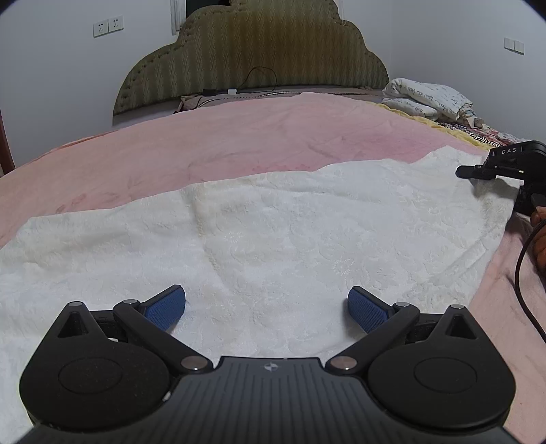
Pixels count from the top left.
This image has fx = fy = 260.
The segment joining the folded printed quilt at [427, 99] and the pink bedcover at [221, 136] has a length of 86 centimeters.
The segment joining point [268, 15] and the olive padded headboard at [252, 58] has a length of 32 centimeters.
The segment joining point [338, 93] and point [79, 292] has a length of 166 centimeters.
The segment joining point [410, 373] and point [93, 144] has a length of 67 centimeters.
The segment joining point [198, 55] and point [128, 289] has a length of 143 centimeters.
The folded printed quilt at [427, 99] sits 78 centimeters from the camera.
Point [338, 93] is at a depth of 141 centimeters.
